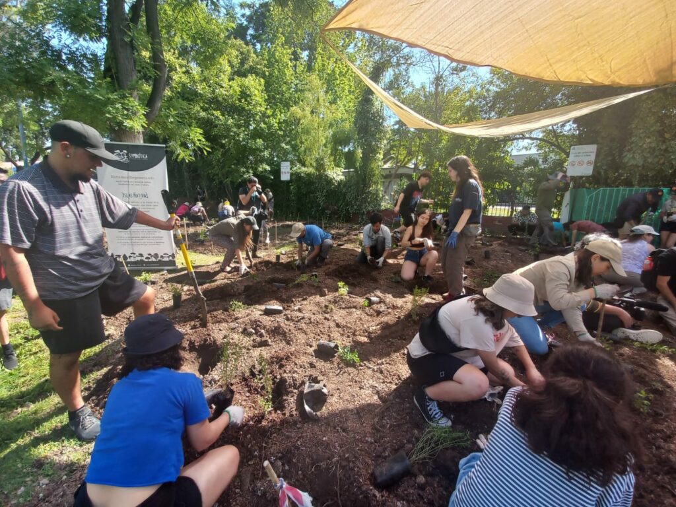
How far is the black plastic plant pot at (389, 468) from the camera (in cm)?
173.9
